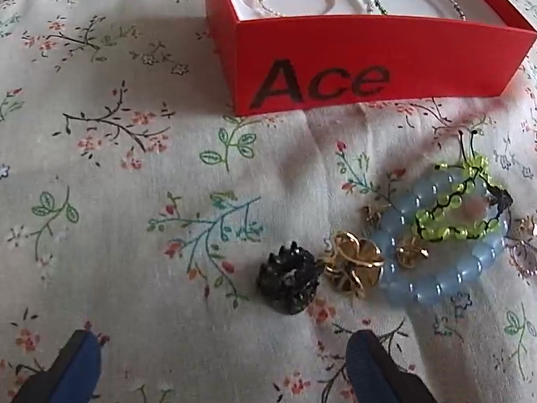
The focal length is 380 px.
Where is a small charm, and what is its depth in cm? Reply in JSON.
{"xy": [291, 273], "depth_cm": 13.6}
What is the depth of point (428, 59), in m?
0.154
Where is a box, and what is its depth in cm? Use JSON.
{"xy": [346, 54], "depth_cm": 14.9}
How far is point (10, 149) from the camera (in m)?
0.161
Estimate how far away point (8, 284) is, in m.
0.139
